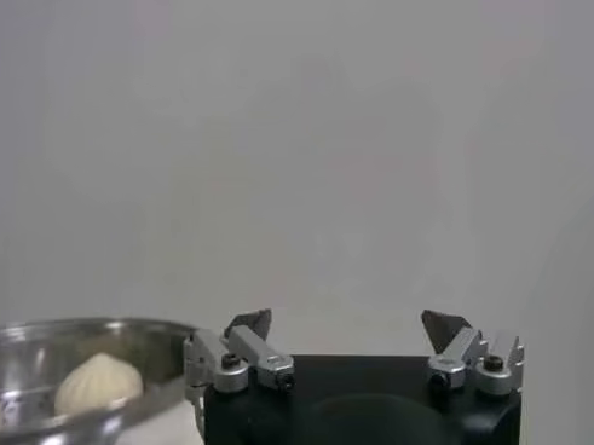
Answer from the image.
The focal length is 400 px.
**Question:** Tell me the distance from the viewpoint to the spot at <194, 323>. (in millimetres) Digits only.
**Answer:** 679

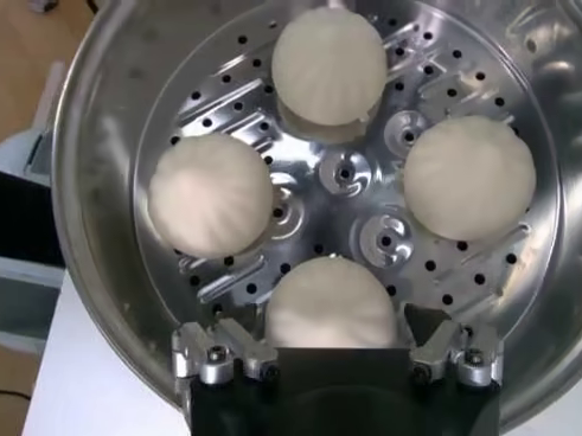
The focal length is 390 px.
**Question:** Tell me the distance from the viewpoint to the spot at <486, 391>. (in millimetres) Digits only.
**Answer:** 139

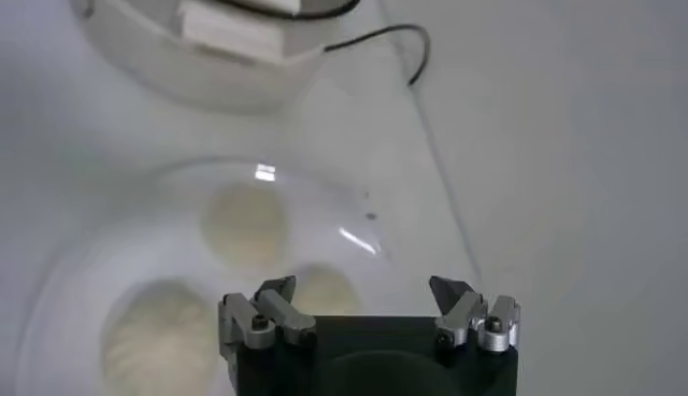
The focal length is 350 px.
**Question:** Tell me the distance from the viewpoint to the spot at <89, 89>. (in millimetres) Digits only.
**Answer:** 347

